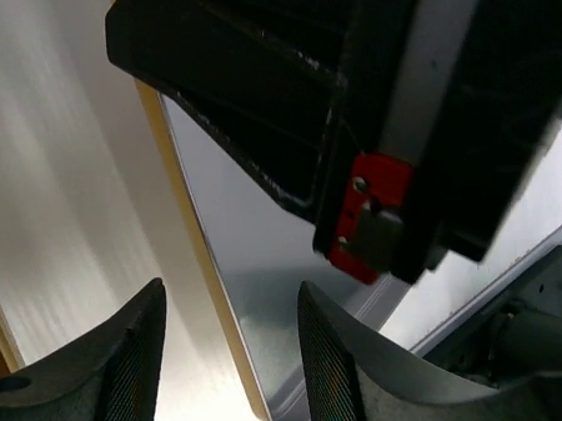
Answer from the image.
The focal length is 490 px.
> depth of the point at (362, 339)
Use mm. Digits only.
100
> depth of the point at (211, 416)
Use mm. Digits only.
238
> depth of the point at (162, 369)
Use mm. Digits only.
218
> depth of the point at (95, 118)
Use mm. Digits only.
184
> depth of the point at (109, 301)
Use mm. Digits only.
198
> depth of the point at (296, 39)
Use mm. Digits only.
83
